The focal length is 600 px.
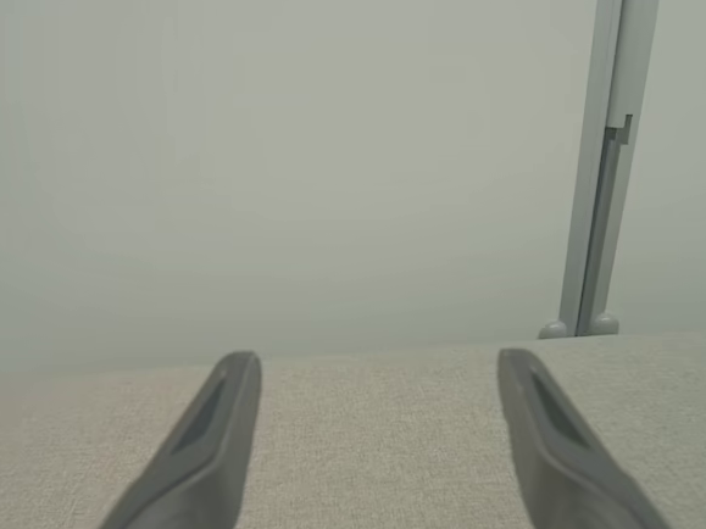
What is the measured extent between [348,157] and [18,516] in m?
0.491

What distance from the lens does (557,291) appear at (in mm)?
775

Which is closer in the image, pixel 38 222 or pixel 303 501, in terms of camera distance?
pixel 303 501

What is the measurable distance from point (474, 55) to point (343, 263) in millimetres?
279

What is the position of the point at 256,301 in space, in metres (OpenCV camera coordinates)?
(-0.117, 0.046, 0.738)

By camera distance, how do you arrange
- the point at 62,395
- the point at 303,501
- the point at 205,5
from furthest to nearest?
the point at 205,5, the point at 62,395, the point at 303,501

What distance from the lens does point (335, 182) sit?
70.3 centimetres

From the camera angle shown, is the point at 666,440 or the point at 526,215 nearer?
the point at 666,440

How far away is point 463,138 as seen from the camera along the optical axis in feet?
2.301

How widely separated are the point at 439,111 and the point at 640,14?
0.834 ft

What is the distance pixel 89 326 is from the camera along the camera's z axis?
0.727 m

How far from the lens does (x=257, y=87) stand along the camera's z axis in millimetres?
664

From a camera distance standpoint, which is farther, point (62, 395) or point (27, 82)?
point (27, 82)

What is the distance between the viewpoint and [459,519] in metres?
0.286

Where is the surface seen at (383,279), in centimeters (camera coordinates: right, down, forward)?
(3.9, 1.9, 74.5)

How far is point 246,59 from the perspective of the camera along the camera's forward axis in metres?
0.654

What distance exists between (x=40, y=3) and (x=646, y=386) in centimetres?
65.0

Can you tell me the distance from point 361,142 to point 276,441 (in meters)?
0.419

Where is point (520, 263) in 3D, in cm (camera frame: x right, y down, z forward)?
(21.5, -0.1, 75.6)

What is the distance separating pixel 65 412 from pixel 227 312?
32.8 centimetres

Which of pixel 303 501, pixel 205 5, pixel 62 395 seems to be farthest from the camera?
pixel 205 5

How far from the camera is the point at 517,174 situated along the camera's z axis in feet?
2.361

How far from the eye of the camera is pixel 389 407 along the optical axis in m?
0.386
